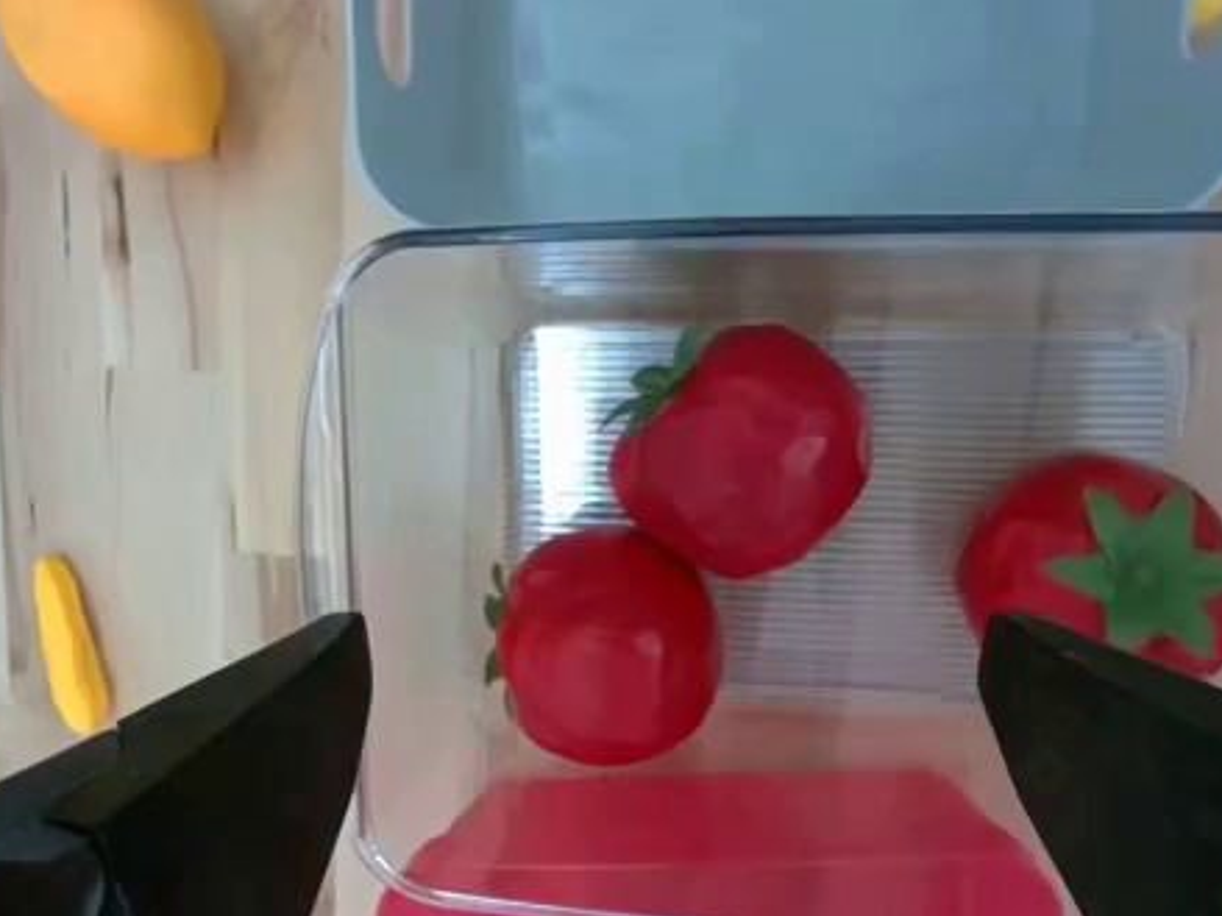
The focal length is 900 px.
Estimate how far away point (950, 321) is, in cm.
27.1
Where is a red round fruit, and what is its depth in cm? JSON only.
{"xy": [605, 630], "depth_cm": 23.5}
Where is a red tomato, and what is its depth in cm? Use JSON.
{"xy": [741, 449], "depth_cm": 22.3}
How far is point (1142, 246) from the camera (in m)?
0.18
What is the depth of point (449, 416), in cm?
29.9
